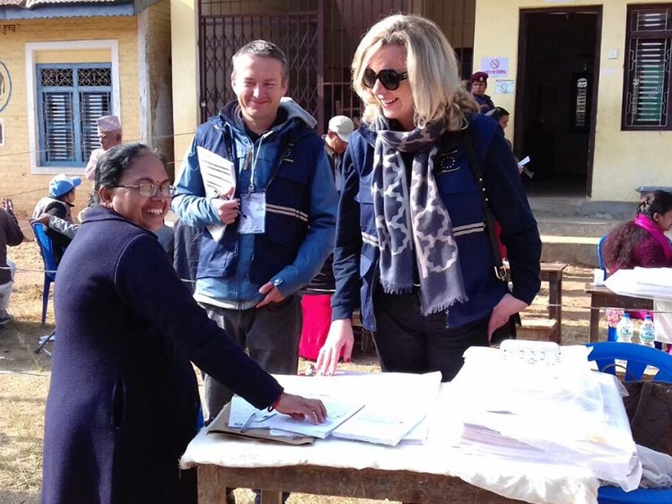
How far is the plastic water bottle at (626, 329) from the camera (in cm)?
459.8
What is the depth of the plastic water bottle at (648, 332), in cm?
440.2
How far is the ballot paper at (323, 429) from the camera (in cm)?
177.7
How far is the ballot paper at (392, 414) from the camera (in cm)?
183.6
